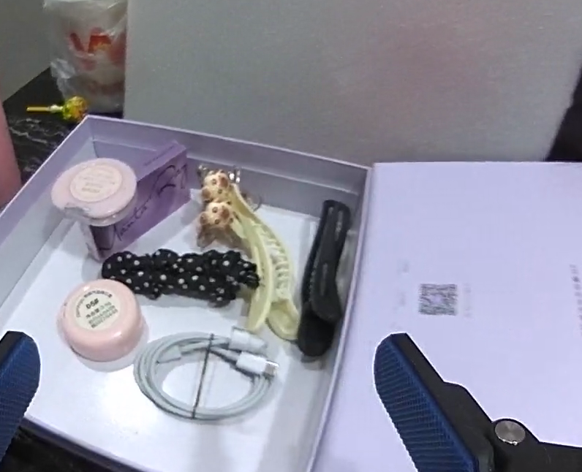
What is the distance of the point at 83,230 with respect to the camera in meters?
0.265

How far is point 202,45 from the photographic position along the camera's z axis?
0.313 metres

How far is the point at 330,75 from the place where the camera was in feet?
0.943

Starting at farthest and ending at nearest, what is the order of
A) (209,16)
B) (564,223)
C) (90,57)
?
(90,57) > (209,16) > (564,223)

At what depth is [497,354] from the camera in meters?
0.185

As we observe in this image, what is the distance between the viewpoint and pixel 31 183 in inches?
10.35

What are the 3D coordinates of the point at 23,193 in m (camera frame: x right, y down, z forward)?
(-0.174, -0.027, 0.256)

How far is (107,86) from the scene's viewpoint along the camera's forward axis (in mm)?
387

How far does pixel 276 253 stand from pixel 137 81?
7.91 inches

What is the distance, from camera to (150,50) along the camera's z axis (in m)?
0.334

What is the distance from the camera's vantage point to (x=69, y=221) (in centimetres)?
30.9

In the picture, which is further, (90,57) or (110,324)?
(90,57)

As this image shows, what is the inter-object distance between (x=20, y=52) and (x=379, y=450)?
32.11 inches

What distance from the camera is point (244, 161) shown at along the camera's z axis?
12.25 inches

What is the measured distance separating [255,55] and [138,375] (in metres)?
0.226

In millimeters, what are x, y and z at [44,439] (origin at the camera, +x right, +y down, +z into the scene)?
(-133, 118, 207)

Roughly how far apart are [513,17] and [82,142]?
313mm

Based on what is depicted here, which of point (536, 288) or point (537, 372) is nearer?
point (537, 372)

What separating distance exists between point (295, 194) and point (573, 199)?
0.192 meters

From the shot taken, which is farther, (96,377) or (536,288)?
(96,377)

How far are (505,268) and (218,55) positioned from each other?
0.243 metres

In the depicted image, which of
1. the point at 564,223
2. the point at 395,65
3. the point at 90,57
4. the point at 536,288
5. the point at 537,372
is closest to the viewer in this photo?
the point at 537,372

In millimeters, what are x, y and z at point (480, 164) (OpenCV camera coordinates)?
(125, -44, 272)
